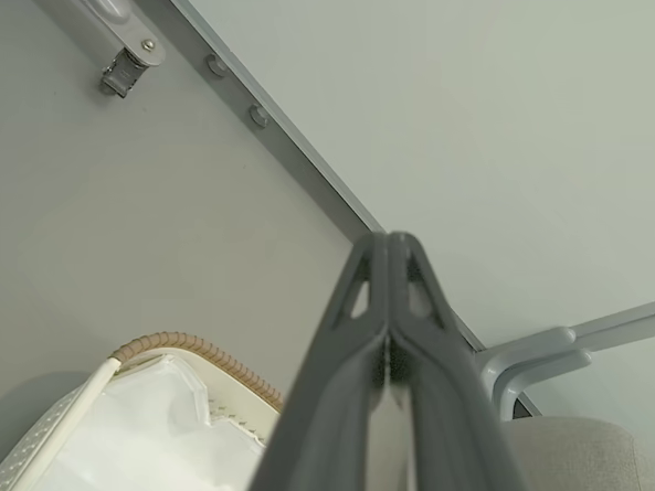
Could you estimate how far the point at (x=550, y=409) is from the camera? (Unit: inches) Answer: around 41 inches
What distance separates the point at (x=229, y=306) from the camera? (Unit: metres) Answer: around 0.66 metres
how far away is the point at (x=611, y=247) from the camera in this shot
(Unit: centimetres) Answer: around 75 centimetres
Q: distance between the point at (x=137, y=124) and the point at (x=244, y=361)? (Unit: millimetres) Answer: around 312 millimetres
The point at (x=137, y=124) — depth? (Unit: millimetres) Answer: around 657 millimetres
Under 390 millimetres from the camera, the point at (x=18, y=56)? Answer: no
